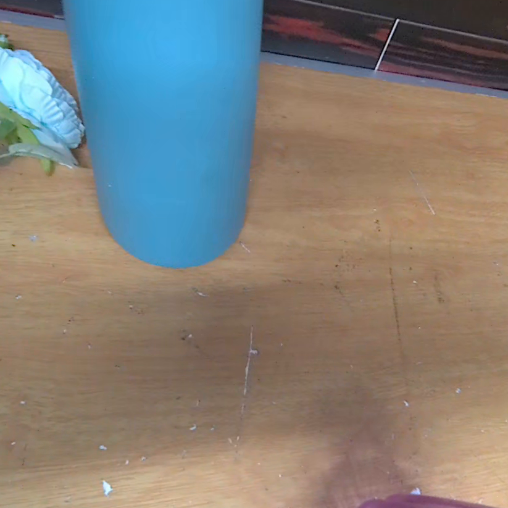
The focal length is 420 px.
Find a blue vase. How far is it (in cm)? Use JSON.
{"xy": [160, 1], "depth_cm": 15.2}
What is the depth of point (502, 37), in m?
0.452
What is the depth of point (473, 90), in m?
0.485
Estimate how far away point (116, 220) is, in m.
0.256
